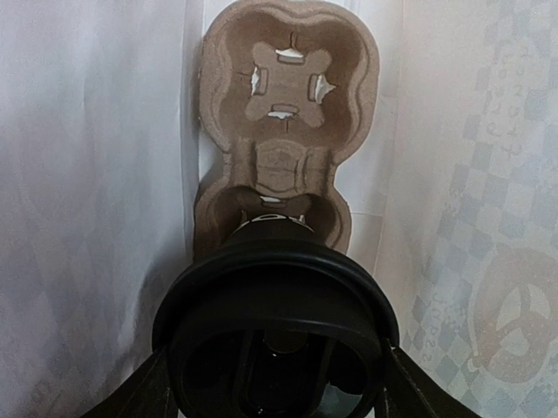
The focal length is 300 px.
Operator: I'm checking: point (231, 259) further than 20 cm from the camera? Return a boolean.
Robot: false
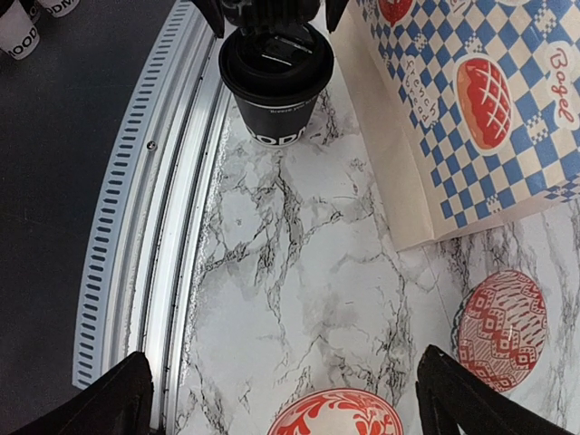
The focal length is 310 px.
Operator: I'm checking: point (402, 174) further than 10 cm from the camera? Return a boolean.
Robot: true
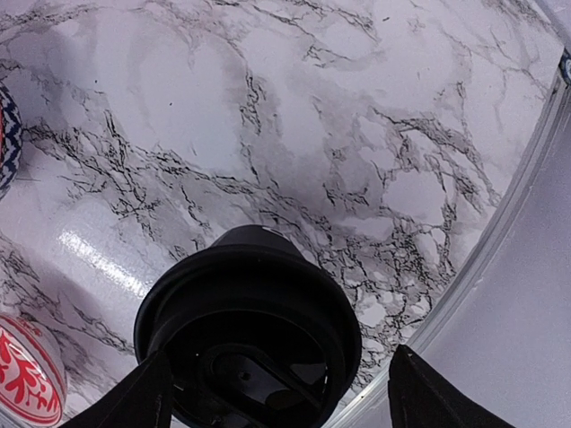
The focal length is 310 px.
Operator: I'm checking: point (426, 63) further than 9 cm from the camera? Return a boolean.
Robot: true
